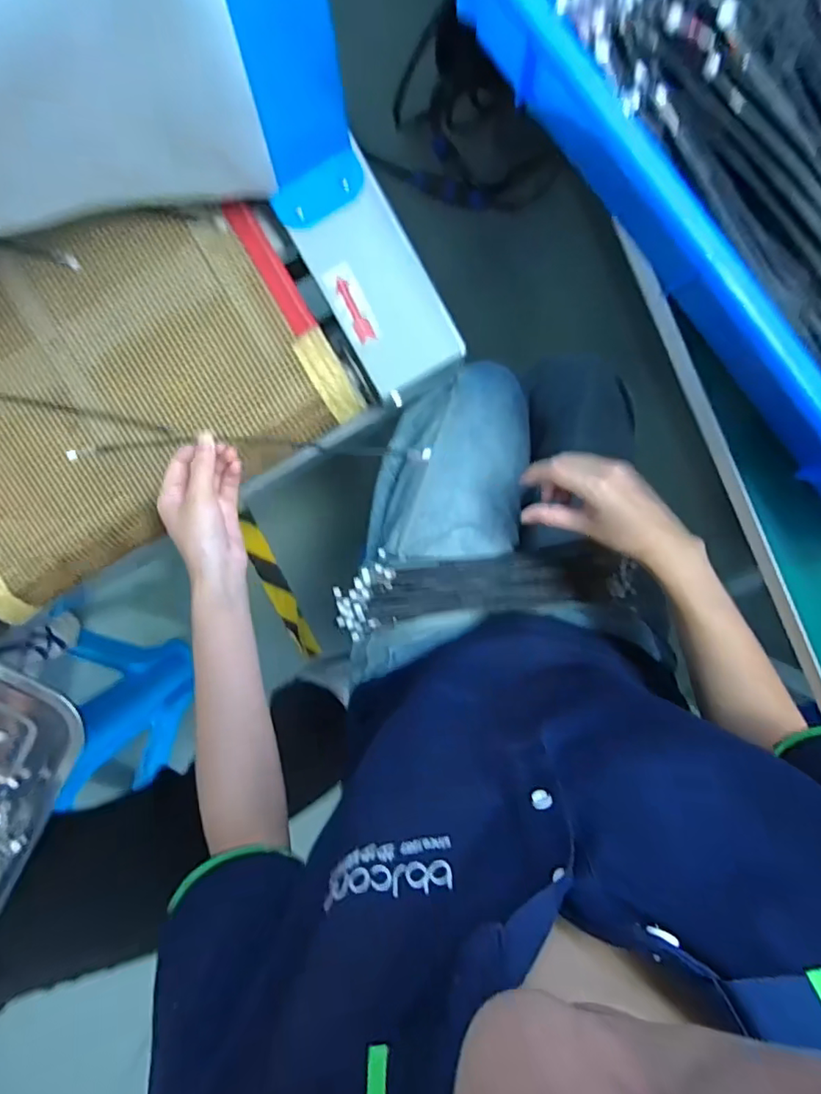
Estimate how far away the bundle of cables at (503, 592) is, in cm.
56.7
